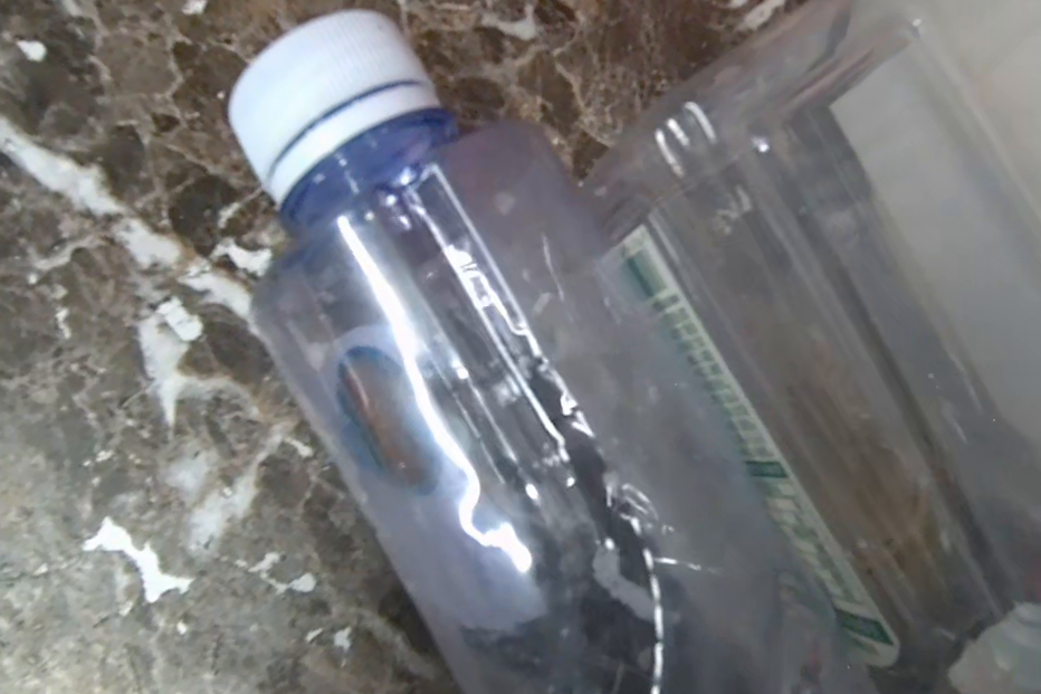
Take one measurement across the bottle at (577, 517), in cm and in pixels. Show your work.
Physical size ≈ 5.0 cm
Endpoints: (417, 607), (725, 434)
Apparent size = sqrt((725 - 417)^2 + (607 - 434)^2) = 353 px
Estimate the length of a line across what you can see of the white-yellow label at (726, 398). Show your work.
Physical size ≈ 7.1 cm
Endpoints: (628, 236), (888, 665)
Apparent size = sqrt((888 - 628)^2 + (665 - 236)^2) = 502 px
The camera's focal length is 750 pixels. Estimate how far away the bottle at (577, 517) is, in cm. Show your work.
Distance = focal length * physical size / apparent size = 750 * 5.0 / 353 = 10.6 cm
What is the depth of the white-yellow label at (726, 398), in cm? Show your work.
Distance = focal length * physical size / apparent size = 750 * 7.1 / 502 = 10.6 cm
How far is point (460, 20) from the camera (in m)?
0.161
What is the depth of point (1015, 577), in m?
0.105
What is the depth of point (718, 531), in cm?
10.5
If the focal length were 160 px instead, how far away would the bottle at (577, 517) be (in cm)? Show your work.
Distance = focal length * physical size / apparent size = 160 * 5.0 / 353 = 2.3 cm
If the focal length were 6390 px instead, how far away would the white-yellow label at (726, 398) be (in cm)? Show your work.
Distance = focal length * physical size / apparent size = 6390 * 7.1 / 502 = 90.4 cm
